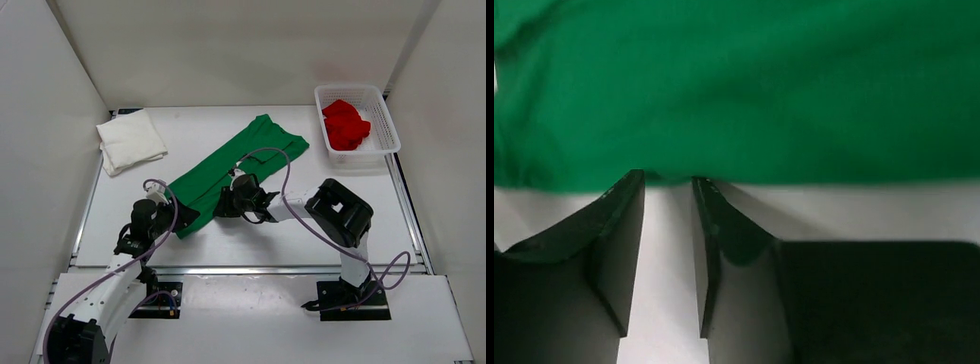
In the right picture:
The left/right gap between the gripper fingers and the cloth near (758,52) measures 0.03 meters right.
